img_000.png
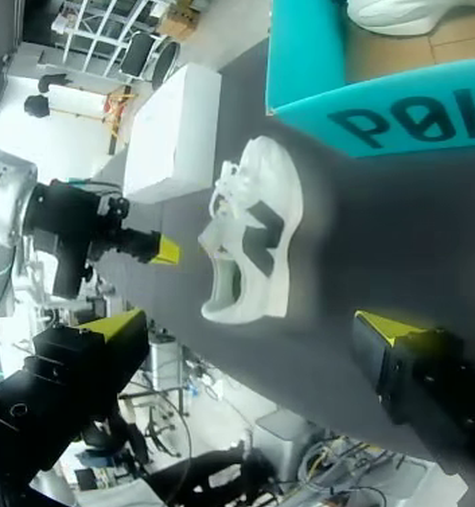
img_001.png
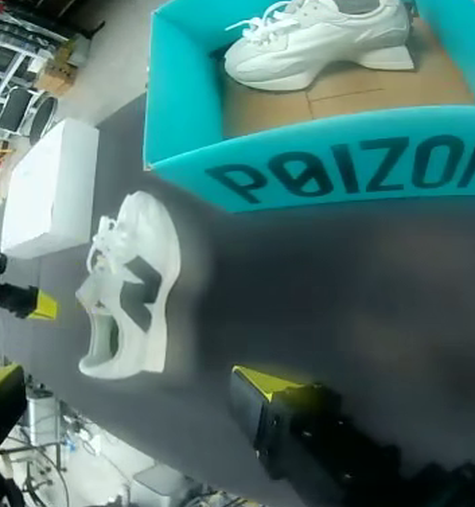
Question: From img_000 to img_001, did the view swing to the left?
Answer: No

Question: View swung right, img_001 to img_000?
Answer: No

